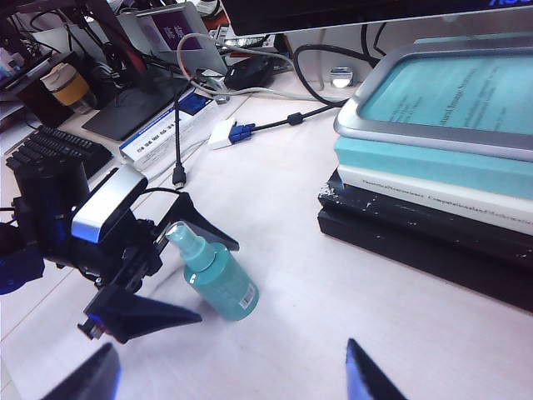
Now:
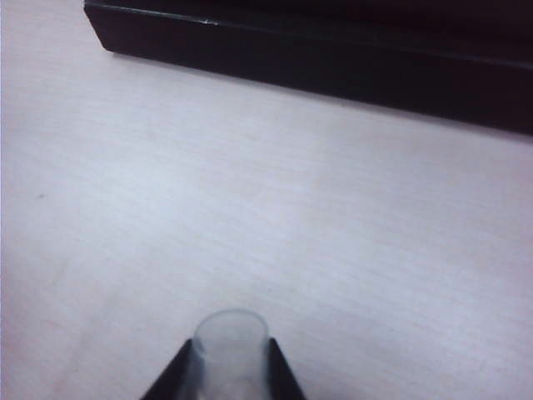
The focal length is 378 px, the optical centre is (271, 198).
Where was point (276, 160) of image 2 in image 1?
[411, 307]
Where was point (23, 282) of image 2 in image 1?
[289, 346]
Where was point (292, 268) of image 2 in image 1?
[417, 362]
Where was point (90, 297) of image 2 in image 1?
[321, 358]
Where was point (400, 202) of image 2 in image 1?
[473, 338]
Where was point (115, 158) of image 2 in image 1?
[329, 292]
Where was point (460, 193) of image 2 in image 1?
[502, 339]
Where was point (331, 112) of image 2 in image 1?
[441, 286]
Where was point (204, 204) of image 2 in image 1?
[374, 323]
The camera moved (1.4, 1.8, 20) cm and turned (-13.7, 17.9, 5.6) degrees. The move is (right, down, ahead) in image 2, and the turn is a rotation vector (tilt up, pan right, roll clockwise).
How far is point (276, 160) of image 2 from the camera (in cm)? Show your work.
Match in image 1: (411, 307)
Lens distortion: small
With the camera's turn undone = (411, 307) rotated by (13.7, -17.9, -5.6) degrees = (289, 202)
Shift in y = 202 - 160 = 42 px
Pixels from centre = 202 - 198 = 4 px
Depth = (focal length * move down - pixels from centre * move ahead) / shift = (378 * 1.8 - 4 * 20) / 42 = (680.4 - 80) / 42 = 600.4 / 42 = 14.3 cm
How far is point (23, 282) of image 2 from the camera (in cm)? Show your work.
Match in image 1: (289, 346)
Lens distortion: small
With the camera's turn undone = (289, 346) rotated by (13.7, -17.9, -5.6) degrees = (181, 255)
Shift in x = 181 - 23 = 158 px
Pixels from centre = 181 - 271 = -90 px
Depth = (focal length * move right - pixels from centre * move ahead) / shift = (378 * 1.4 - (-90) * 20) / 158 = (529.2 - (-1800)) / 158 = 2329.2 / 158 = 14.7 cm
